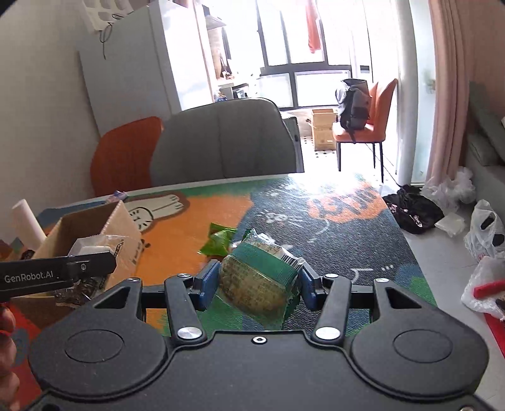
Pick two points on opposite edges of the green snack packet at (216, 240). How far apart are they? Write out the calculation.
Real size ≈ 3.5 cm
Opposite edges: (208, 238), (230, 245)
Apparent size = √((230 − 208)² + (245 − 238)²) = 23 px
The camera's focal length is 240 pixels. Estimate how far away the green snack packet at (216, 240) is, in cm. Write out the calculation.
Depth = focal length × real size ÷ apparent size = 240 × 3.5 ÷ 23 = 36.5 cm
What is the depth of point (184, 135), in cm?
72.3
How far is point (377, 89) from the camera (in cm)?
158.9
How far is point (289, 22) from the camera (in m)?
2.328
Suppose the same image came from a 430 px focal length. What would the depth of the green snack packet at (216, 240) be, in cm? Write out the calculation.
Depth = focal length × real size ÷ apparent size = 430 × 3.5 ÷ 23 = 65.4 cm
